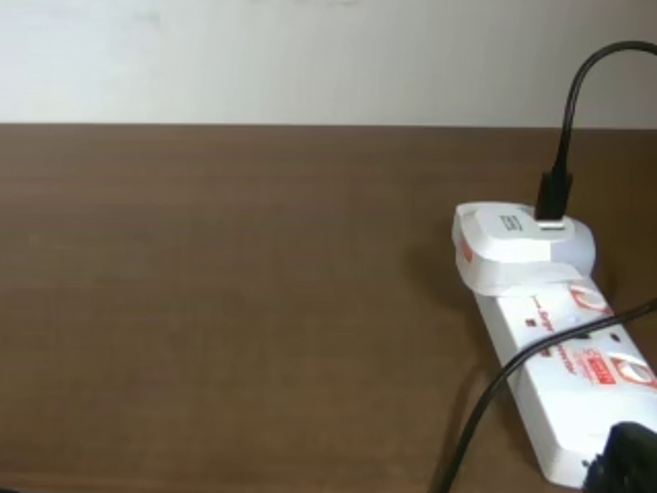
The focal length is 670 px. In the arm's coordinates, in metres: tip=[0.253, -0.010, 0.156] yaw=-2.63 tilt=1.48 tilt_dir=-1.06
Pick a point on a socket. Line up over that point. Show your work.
Socket: at (575, 360)
Where the gripper would land: below the picture
Error right in the picture ≈ 0.138 m
Error up in the picture ≈ 0.175 m
Picture right, in the arm's axes = (cos(yaw), sin(yaw)) = (cos(-2.63), sin(-2.63)) = (-0.872, -0.490)
Picture up, in the arm's axes = (-sin(yaw), cos(yaw)) = (0.490, -0.872)
Move = error right × picture right + error up × picture up = 0.138 × (-0.872, -0.490) + 0.175 × (0.490, -0.872) = (-0.035, -0.220) m
Goal = tip + move = (0.253, -0.010) + (-0.035, -0.220) = (0.218, -0.230) m
Length of the move = √((-0.035)² + (-0.220)²) = 0.223 m
Lined up already (within 0.02 m)? 0.223 ≥ 0.02, so no
